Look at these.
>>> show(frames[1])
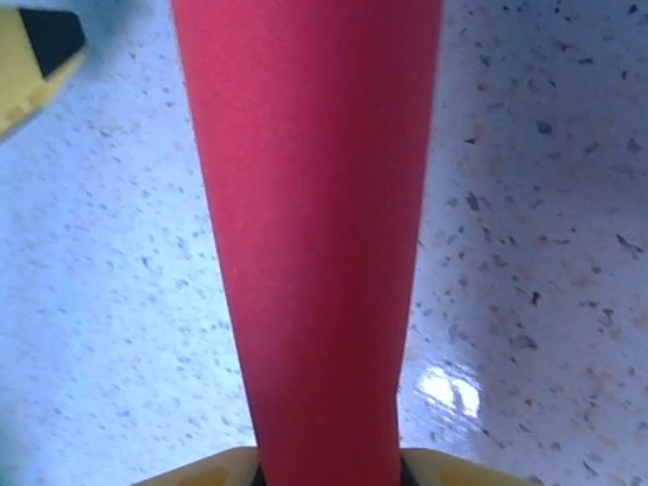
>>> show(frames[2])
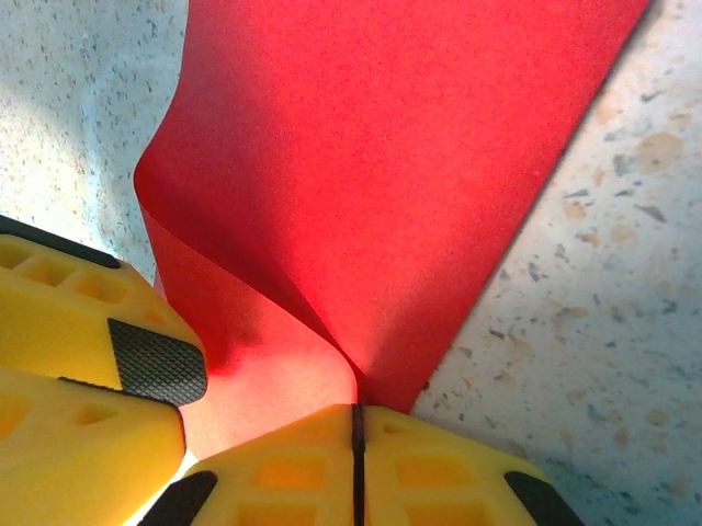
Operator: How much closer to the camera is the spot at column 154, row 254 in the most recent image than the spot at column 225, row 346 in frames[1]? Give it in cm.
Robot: 11.0 cm.
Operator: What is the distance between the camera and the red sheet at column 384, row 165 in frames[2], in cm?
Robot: 7.7 cm.
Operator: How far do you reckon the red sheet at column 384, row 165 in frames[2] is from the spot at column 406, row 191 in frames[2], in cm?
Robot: 0.6 cm.
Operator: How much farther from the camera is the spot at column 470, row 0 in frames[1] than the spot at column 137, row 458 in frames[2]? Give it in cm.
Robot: 9.2 cm.
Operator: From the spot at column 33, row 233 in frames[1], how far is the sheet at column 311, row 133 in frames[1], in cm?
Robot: 32.0 cm.
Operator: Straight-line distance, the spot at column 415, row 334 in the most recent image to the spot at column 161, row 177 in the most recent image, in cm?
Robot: 8.8 cm.
